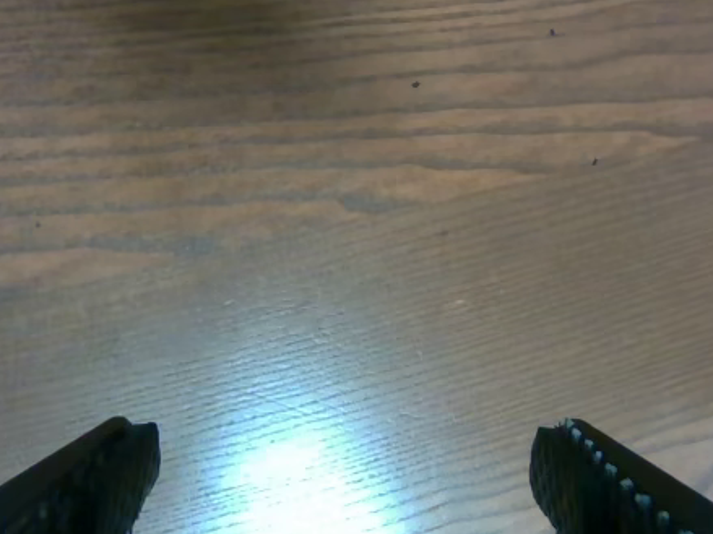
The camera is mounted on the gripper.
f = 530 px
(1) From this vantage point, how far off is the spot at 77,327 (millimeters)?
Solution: 227
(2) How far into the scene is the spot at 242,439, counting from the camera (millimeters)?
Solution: 248
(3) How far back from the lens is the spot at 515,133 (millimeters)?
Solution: 270
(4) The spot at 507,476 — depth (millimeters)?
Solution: 284
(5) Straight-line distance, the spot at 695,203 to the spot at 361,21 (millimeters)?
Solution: 213
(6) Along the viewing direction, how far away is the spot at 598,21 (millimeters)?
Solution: 276
